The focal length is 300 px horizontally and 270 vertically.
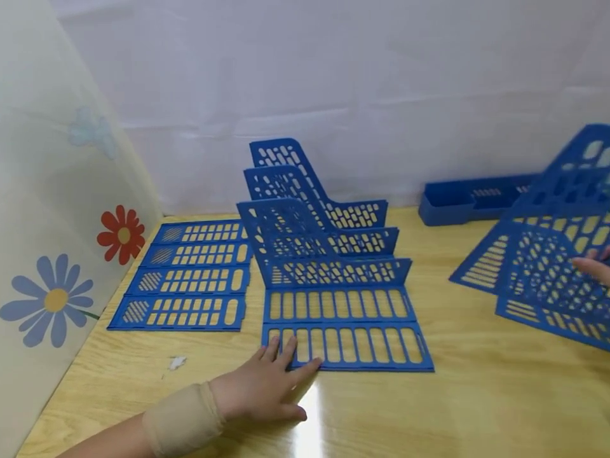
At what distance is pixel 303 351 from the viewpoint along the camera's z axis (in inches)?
18.80

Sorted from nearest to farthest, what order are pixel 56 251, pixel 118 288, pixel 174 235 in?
pixel 56 251 < pixel 118 288 < pixel 174 235

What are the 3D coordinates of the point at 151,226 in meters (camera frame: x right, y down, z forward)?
(-0.403, -0.007, 0.740)

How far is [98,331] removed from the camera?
520 mm

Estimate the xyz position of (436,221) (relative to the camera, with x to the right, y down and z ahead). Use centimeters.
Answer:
(26.5, -1.8, 65.7)

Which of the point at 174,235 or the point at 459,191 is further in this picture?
the point at 174,235

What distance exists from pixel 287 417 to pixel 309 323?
0.16 m

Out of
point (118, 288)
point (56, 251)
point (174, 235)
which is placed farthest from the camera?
point (174, 235)

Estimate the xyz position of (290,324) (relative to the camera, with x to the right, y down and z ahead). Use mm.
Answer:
(-26, 181, 514)

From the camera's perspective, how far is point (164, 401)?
324 millimetres

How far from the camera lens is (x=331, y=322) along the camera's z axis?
0.51m

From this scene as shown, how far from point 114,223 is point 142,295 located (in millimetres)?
185

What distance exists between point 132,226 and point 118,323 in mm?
251

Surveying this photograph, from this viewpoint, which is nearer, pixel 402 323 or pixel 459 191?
pixel 402 323

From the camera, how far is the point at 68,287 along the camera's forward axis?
483 millimetres

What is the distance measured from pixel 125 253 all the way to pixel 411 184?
66.5 centimetres

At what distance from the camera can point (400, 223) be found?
713 mm

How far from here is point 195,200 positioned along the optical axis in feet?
2.33

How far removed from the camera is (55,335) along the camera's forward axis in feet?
1.48

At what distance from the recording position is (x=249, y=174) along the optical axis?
45.4 centimetres

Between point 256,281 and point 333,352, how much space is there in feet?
0.68

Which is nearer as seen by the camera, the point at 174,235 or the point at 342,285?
the point at 342,285

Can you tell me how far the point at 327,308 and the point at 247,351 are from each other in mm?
159
